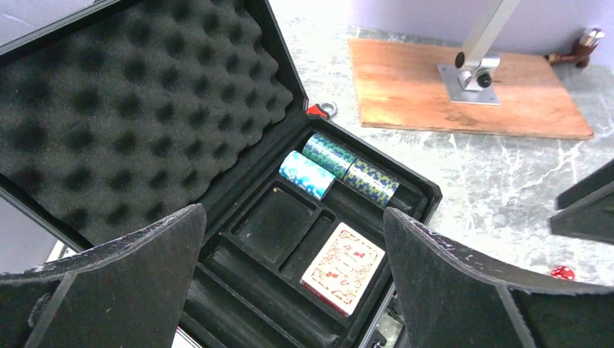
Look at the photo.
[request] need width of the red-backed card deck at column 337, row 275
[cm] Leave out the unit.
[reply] 6.6
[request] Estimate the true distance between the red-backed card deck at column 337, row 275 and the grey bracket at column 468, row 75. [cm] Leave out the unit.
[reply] 44.5
